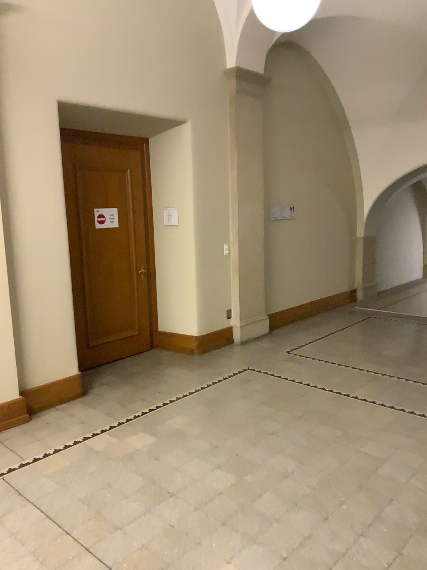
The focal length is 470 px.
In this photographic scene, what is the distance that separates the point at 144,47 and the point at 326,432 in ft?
13.0

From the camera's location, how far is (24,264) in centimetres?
393

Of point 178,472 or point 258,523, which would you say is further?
point 178,472

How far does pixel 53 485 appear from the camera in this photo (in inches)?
116

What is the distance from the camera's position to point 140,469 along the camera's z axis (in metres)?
3.11

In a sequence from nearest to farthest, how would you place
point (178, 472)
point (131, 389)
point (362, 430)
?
1. point (178, 472)
2. point (362, 430)
3. point (131, 389)

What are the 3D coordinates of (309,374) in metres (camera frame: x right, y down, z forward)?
(0.98, 0.97, 4.78)

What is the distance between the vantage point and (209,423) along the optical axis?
376cm

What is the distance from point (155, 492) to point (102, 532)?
43 centimetres

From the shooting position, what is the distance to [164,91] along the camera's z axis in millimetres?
4848

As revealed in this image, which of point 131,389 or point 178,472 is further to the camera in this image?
point 131,389

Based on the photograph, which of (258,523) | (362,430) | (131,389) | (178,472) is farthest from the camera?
(131,389)

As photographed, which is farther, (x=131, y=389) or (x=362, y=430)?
(x=131, y=389)

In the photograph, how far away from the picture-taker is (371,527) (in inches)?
98.7

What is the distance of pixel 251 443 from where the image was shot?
3.42m

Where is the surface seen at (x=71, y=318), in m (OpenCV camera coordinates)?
(-1.31, 0.37, 4.38)

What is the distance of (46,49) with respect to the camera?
3.91 m

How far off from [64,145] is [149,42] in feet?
4.37

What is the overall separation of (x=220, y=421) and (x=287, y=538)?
4.62ft

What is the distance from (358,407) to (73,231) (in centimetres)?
321

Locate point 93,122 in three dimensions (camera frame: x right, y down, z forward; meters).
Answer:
(-1.18, -1.55, 4.67)

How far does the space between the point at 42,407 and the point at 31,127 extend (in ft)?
7.76

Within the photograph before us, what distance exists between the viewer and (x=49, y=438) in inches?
140
